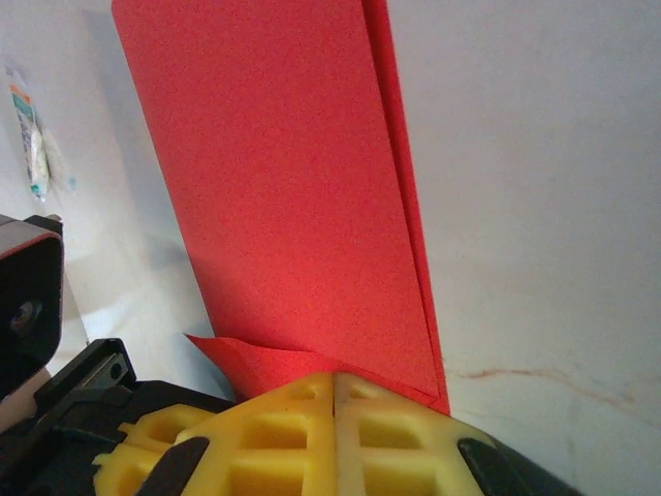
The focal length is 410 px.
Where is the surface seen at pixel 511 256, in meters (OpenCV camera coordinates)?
(0.024, 0.001, 0.053)

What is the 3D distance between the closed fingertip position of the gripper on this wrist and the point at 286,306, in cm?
2.3

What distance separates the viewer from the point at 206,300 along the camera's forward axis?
14.5cm

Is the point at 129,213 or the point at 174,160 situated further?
the point at 129,213

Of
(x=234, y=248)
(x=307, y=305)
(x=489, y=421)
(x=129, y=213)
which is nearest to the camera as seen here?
(x=489, y=421)

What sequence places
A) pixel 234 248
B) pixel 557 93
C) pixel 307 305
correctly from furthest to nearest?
pixel 234 248 → pixel 307 305 → pixel 557 93

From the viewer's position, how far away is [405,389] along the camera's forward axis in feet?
0.25

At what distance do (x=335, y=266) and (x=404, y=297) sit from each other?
1.7cm

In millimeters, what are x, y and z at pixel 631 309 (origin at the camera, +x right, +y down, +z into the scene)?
(33, 7, 44)

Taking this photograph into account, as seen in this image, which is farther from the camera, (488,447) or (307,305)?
(307,305)

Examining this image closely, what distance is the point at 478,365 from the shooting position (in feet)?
0.20

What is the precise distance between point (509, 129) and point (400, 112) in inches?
0.65

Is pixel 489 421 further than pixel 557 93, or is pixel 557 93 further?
pixel 489 421

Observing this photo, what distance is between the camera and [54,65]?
24.0 centimetres

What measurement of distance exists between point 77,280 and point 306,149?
522 mm

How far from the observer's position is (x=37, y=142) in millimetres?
366

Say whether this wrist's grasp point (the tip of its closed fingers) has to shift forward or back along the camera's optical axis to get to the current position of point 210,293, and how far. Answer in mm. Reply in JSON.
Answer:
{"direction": "forward", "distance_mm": 45}

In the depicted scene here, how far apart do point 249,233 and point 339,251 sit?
3.4 cm

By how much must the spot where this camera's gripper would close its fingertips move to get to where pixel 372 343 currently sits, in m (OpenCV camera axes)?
(0.007, -0.015, -0.015)

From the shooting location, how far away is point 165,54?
11.0 centimetres

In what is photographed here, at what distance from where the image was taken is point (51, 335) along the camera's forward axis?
11.0 cm

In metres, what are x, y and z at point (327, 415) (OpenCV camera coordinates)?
(0.000, 0.029, 0.071)

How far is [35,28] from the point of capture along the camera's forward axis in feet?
0.82

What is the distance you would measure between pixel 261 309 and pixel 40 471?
0.07 m

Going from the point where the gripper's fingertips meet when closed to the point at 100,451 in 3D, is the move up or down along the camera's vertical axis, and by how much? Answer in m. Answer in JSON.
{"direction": "down", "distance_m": 0.022}

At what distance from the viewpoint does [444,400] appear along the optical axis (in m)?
0.07

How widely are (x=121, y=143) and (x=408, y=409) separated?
0.544ft
